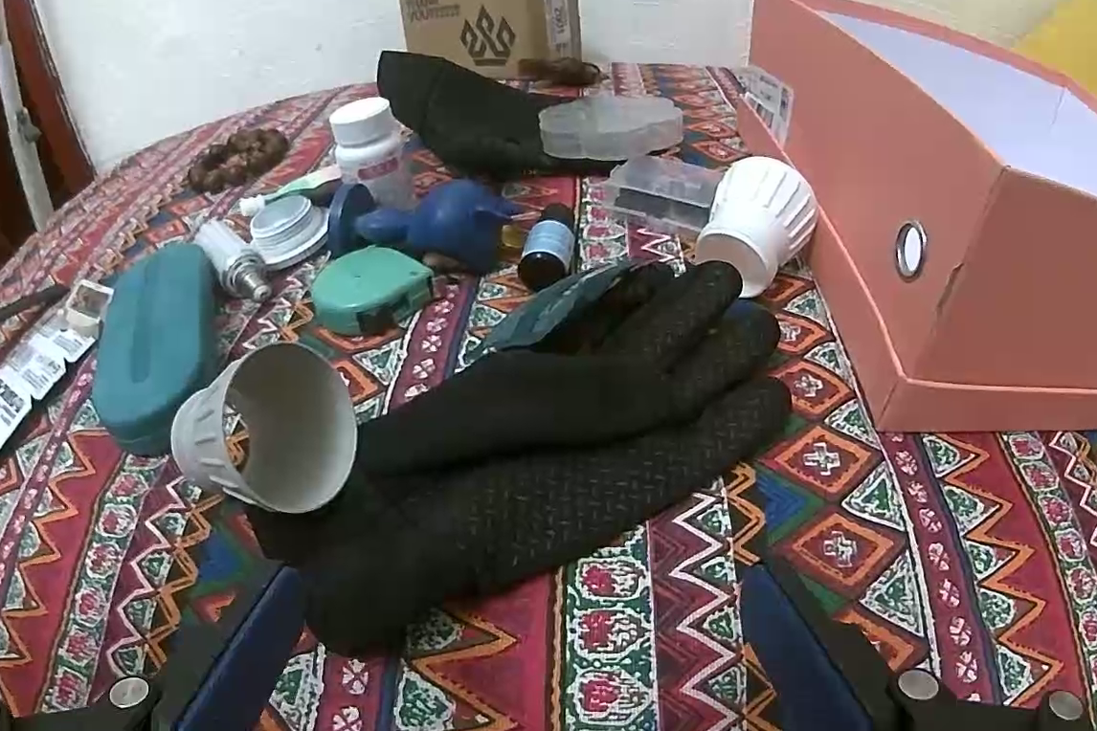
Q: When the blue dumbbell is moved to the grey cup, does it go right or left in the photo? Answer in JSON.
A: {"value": "left"}
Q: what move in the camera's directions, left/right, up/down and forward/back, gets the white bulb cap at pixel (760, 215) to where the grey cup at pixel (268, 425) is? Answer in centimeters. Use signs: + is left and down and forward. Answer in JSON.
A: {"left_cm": 21.0, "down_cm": 9.9, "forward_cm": -5.0}
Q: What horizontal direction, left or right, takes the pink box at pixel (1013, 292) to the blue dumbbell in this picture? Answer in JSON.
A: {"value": "left"}
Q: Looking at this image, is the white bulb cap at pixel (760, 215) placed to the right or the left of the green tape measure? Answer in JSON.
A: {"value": "right"}
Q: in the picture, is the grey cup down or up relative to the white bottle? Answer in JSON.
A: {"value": "down"}
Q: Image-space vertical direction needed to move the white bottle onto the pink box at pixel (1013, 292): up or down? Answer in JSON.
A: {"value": "down"}
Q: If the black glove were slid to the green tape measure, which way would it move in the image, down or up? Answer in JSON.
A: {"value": "up"}
